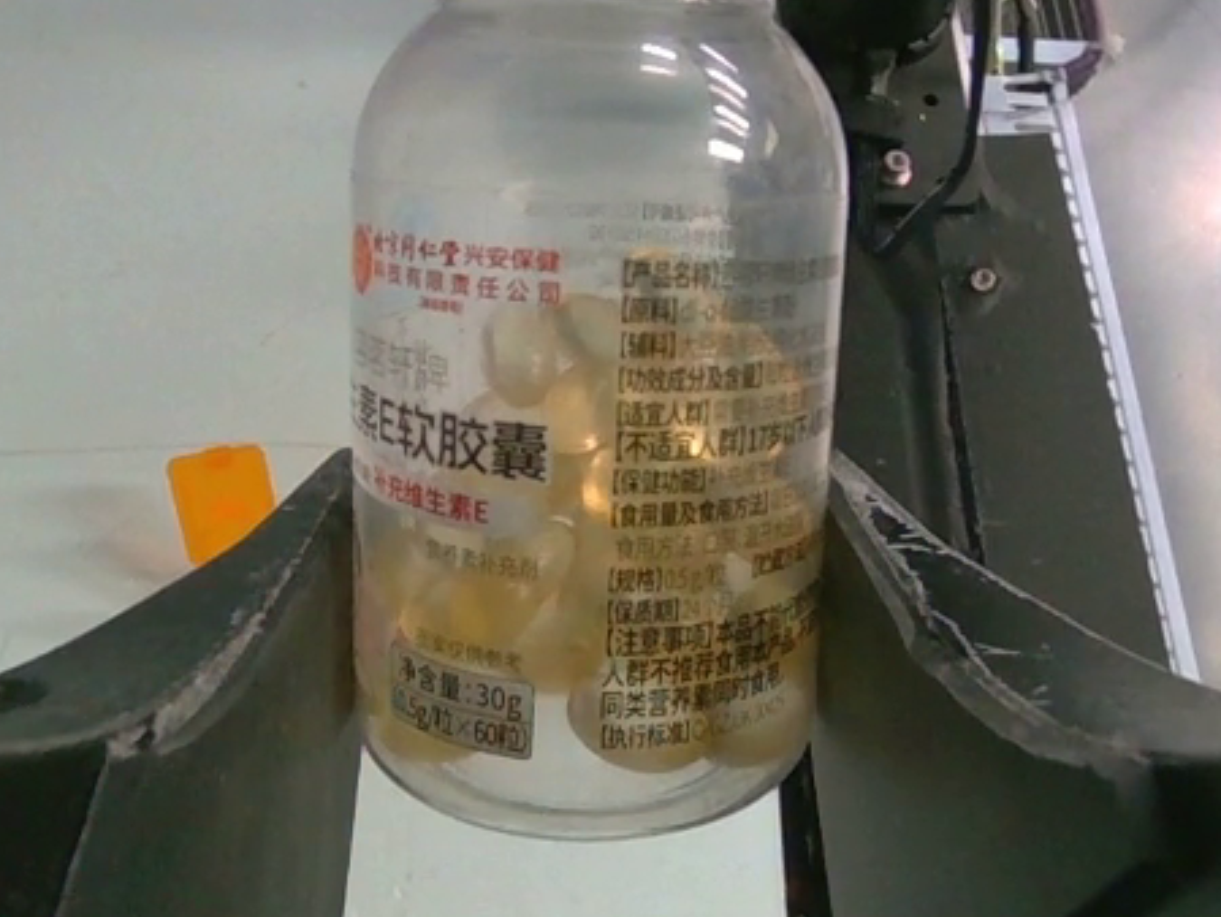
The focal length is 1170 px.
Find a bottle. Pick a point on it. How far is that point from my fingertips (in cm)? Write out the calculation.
Where the fingertips would meet: at (603, 479), depth ≈ 14.9 cm
Bottle: at (603, 153), depth ≈ 10.1 cm
Ahead = object depth - fingertip depth = 10.1 - 14.9 = -4.8 cm
Right of the fingertips ≈ 0.1 cm
Down from the fingertips ≈ -3.4 cm
Total distance = sqrt(ahead^2 + right^2 + down^2) = sqrt((-4.8)^2 + 0.1^2 + (-3.4)^2) = 5.9 cm
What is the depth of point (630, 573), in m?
0.10
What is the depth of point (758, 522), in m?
0.11
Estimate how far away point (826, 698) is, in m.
0.12
